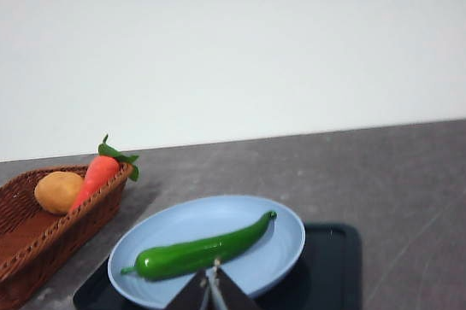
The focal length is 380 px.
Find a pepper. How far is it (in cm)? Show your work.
Position in the image: (199, 249)
Opposite edges: (197, 239), (206, 268)
Size in pixels = sqrt((206 - 197)^2 + (268 - 239)^2) = 30 px
Physical size ≈ 2.9 cm
Distance from the camera = focal length * physical size / size in pixels = 380 * 2.9 / 30 = 36.7 cm
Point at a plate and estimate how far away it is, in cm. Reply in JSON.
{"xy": [187, 225], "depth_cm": 45.6}
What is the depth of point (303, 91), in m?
0.69
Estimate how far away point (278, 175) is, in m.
0.57
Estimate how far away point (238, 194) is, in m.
0.54
